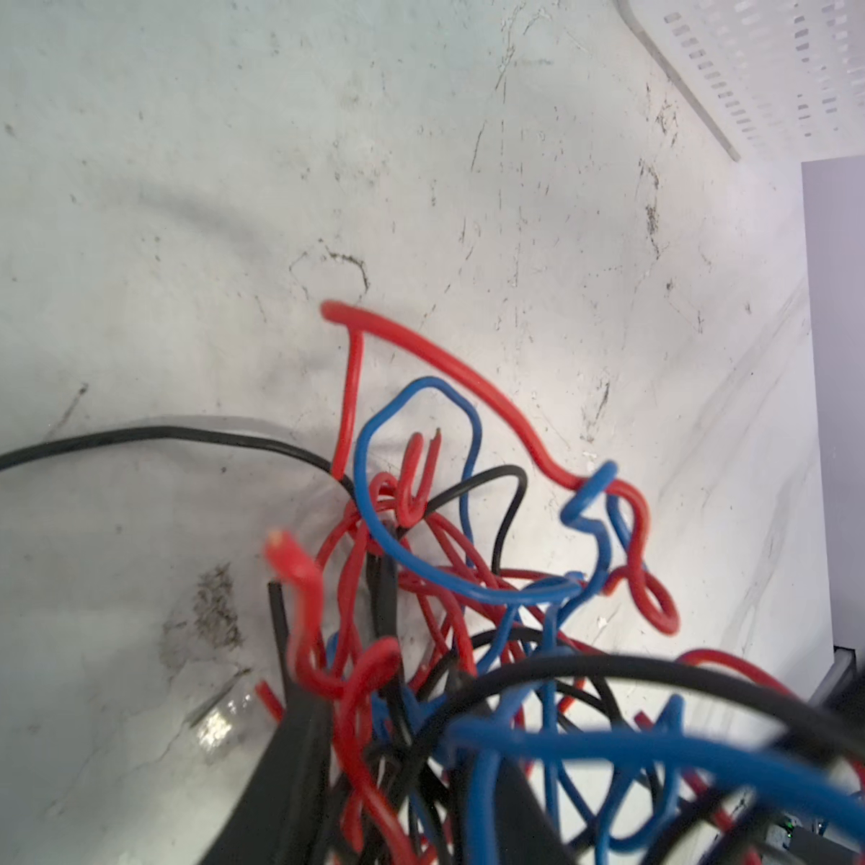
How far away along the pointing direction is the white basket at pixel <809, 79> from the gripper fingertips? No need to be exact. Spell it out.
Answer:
Ten inches
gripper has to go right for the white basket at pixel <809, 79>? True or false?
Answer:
True
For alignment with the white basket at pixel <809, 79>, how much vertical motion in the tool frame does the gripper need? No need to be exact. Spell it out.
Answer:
Up five inches
